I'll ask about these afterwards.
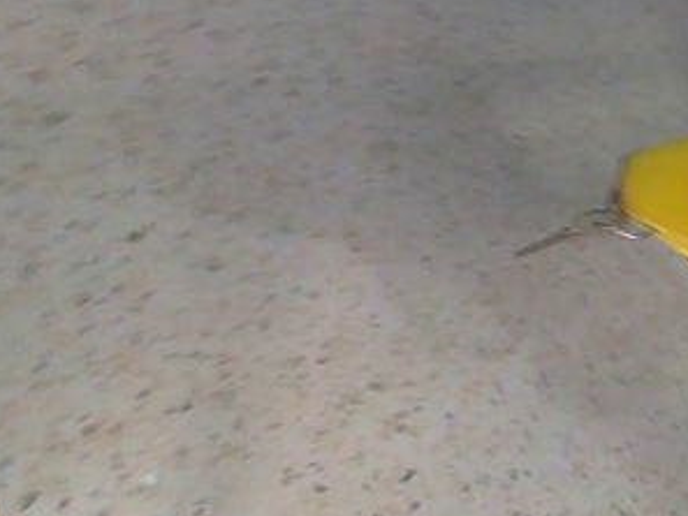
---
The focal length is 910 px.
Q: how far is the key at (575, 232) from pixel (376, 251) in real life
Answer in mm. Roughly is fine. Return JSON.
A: {"answer_mm": 115}
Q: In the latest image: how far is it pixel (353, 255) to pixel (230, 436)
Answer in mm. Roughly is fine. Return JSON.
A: {"answer_mm": 74}
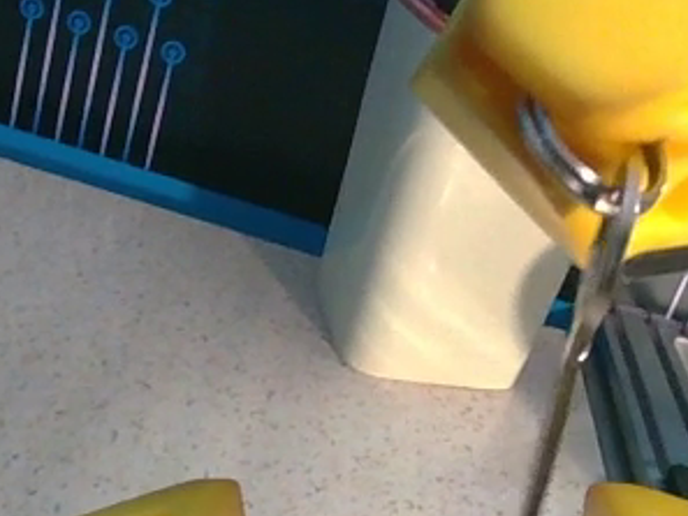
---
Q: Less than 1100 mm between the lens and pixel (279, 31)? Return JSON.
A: {"answer": true}
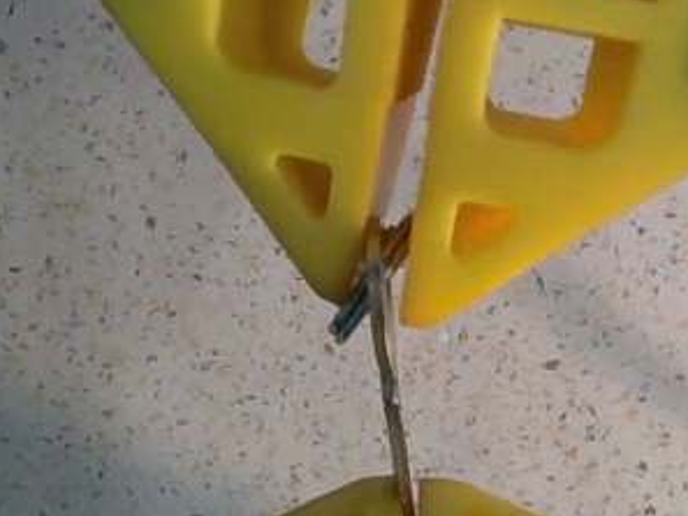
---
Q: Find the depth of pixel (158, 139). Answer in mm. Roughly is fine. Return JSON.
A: {"answer_mm": 286}
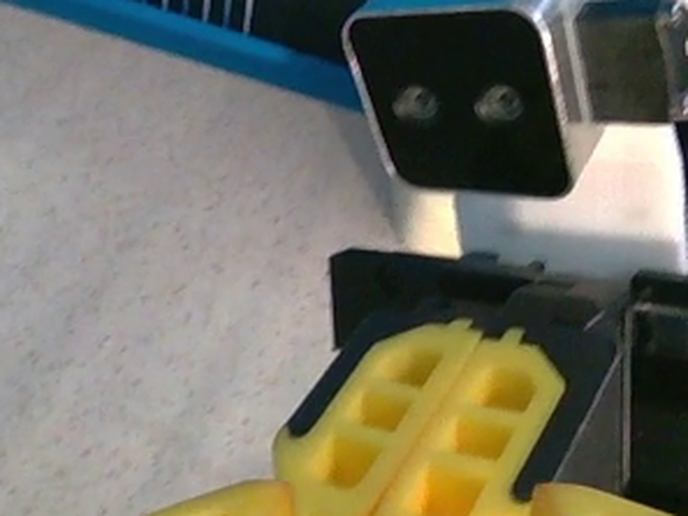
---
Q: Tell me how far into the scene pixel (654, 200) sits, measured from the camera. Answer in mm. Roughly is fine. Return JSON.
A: {"answer_mm": 178}
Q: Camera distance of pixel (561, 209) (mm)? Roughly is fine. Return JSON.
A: {"answer_mm": 189}
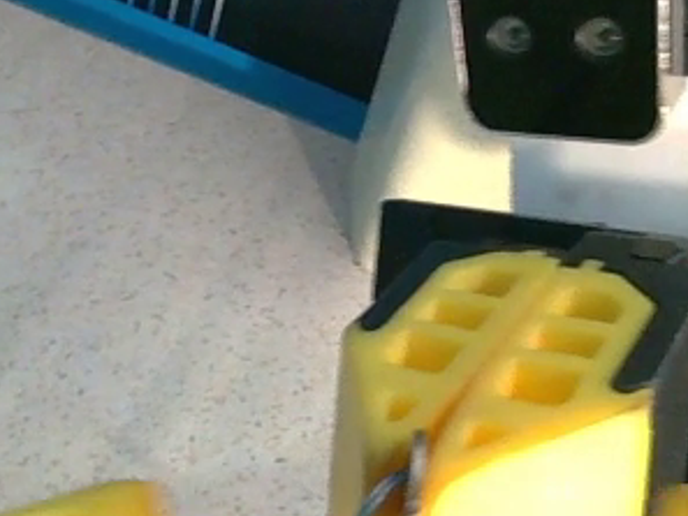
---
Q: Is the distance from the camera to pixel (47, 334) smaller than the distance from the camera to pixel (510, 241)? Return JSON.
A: {"answer": false}
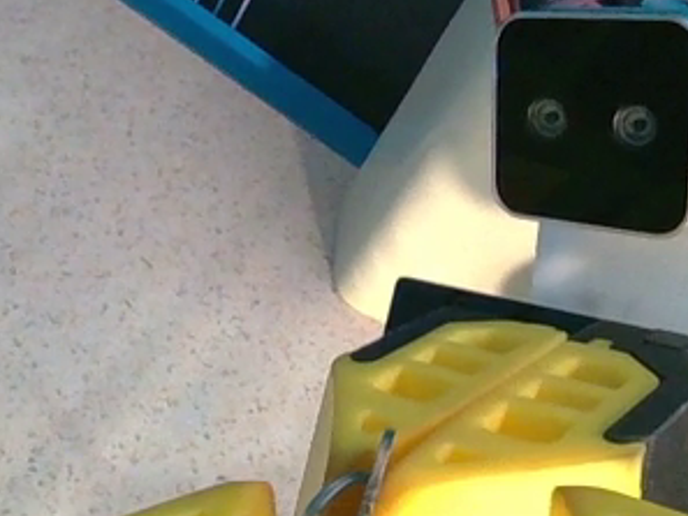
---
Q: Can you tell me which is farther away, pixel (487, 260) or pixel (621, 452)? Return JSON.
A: {"answer": "pixel (487, 260)"}
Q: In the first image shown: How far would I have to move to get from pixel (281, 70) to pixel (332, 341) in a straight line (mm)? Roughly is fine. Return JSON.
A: {"answer_mm": 89}
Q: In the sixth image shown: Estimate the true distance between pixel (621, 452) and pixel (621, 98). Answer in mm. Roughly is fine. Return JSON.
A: {"answer_mm": 76}
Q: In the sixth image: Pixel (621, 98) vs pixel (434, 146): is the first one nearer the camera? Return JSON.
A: {"answer": true}
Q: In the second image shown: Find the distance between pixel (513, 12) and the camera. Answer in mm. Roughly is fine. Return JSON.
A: {"answer_mm": 71}
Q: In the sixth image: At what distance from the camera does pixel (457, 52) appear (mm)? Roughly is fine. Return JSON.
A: {"answer_mm": 493}
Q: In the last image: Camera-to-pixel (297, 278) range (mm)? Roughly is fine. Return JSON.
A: {"answer_mm": 559}
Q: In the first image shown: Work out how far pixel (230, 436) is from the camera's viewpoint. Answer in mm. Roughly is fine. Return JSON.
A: {"answer_mm": 246}
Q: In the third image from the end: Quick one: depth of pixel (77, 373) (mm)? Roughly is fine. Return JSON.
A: {"answer_mm": 465}
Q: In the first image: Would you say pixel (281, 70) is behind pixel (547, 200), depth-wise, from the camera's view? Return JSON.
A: {"answer": false}
